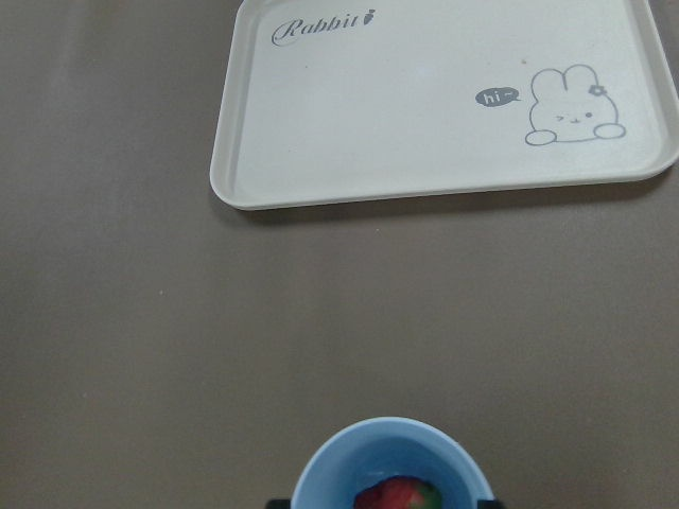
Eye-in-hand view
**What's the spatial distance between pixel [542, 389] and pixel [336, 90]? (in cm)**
Approximately 25 centimetres

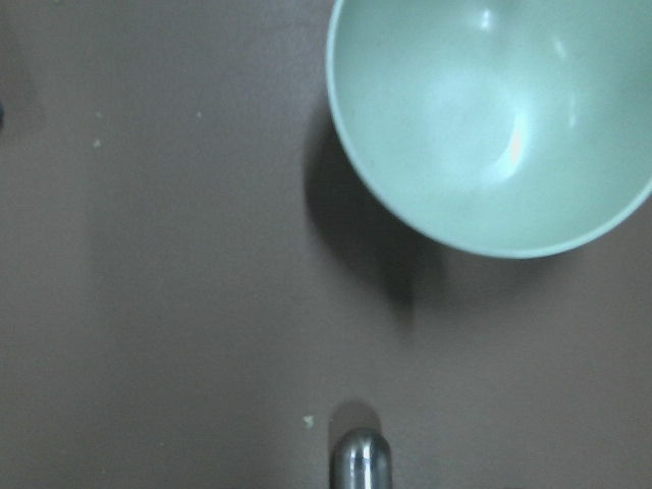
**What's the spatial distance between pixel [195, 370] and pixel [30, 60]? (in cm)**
Approximately 16 centimetres

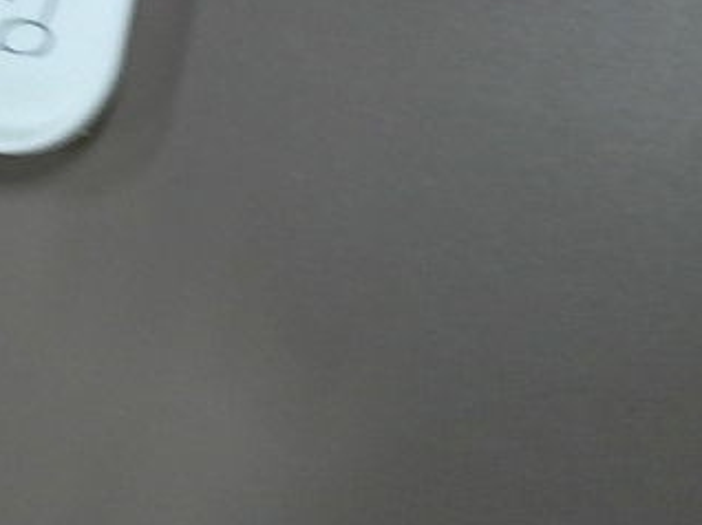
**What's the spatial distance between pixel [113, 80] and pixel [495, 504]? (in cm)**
Approximately 17 centimetres

